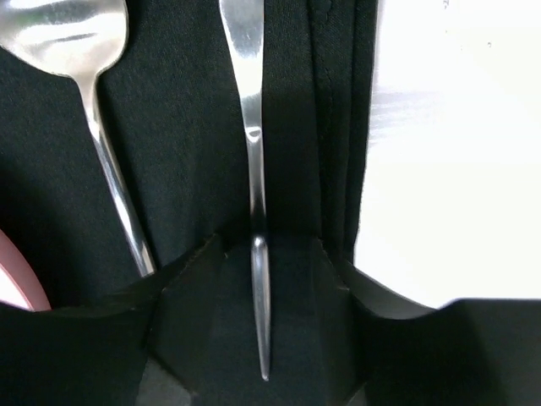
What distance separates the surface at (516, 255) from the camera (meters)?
0.157 m.

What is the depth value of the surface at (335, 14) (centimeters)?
10.9 cm.

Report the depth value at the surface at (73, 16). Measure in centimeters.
10.0 cm.

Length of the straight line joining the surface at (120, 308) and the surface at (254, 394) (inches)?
6.2 in.

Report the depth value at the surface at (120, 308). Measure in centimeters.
6.9 cm.

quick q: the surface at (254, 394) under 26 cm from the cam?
Yes.

